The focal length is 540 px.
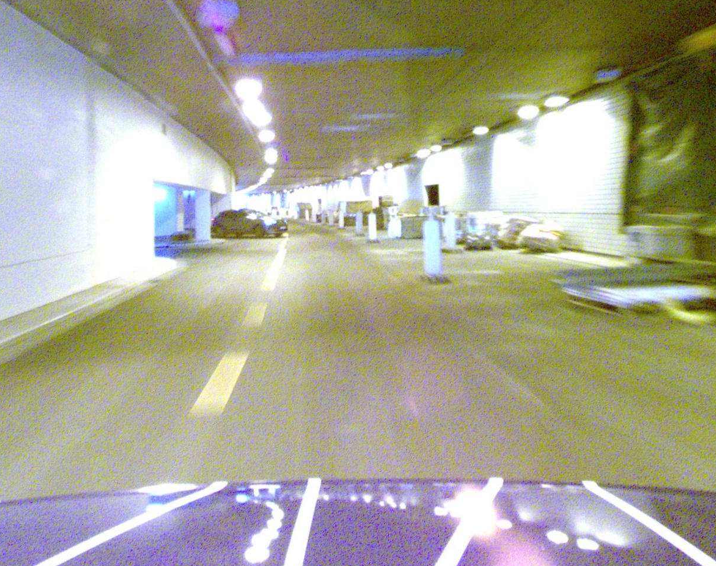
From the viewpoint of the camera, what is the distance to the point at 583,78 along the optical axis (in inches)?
487

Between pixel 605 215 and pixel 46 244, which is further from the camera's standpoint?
pixel 605 215

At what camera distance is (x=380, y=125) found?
18753mm

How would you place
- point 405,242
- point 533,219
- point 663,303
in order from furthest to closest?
point 405,242 → point 533,219 → point 663,303

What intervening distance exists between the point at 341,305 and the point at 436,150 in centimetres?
2182

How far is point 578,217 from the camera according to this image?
50.3 ft

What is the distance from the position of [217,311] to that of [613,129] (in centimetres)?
1066

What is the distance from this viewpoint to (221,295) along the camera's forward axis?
10.2 metres

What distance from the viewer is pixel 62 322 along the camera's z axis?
7579mm

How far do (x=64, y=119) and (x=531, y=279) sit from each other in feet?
30.9

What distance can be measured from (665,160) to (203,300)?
984 cm

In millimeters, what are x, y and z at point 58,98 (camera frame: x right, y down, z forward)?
(-5014, -3042, 8242)

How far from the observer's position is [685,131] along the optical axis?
1094 centimetres

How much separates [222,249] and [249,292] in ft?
36.9

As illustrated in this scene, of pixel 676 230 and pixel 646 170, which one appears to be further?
pixel 646 170

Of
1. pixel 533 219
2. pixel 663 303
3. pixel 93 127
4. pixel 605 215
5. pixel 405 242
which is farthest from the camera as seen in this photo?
pixel 405 242

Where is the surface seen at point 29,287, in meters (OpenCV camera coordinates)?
(-4.85, 0.07, 7.58)

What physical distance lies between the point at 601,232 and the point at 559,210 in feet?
8.18

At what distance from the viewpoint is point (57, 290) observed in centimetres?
843

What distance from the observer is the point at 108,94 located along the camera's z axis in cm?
1024

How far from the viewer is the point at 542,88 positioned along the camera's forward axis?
43.6 feet

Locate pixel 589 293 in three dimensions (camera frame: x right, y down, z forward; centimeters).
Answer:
(304, 11, 755)

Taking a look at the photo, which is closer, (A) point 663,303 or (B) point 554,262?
(A) point 663,303
